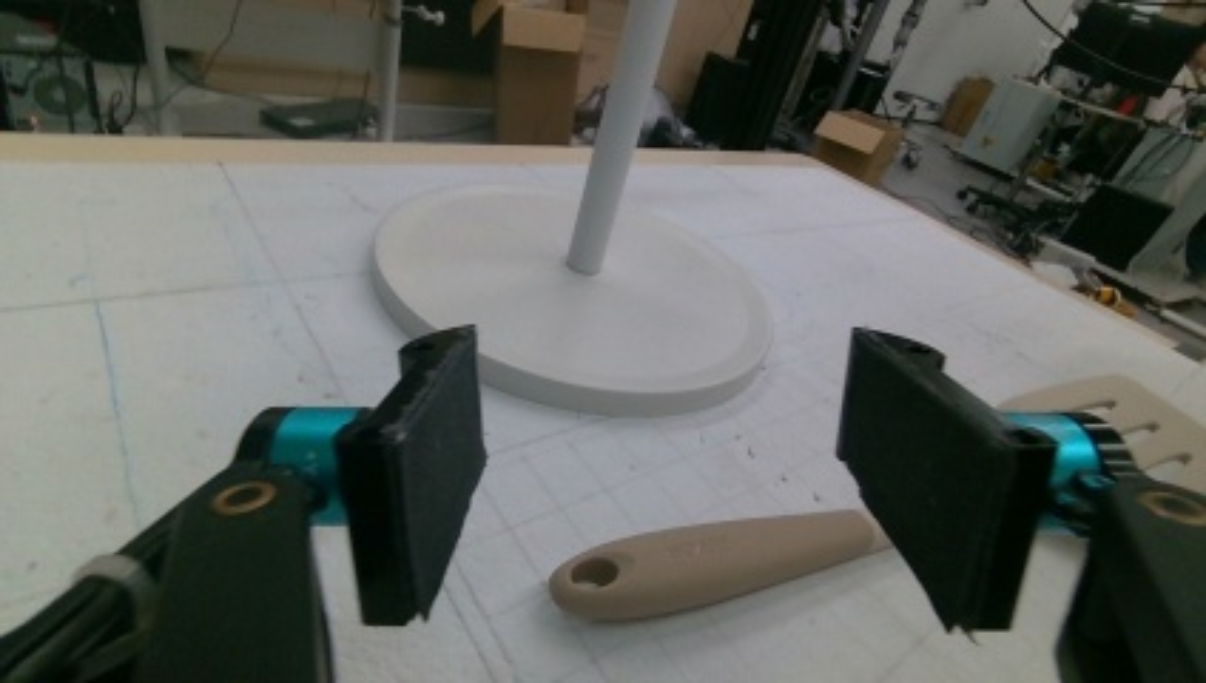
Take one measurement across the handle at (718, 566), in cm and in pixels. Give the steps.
True size ≈ 2.2 cm
Edges: (710, 524), (725, 599)
Apparent size = √((725 − 710)² + (599 − 524)²) = 76 px
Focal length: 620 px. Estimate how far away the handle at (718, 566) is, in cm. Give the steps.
Distance from the camera = focal length × true size / apparent size = 620 × 2.2 / 76 = 17.9 cm
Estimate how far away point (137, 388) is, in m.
0.204
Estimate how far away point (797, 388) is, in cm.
30.4
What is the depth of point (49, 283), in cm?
23.6
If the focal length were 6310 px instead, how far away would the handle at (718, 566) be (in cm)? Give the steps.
Distance from the camera = focal length × true size / apparent size = 6310 × 2.2 / 76 = 182.7 cm
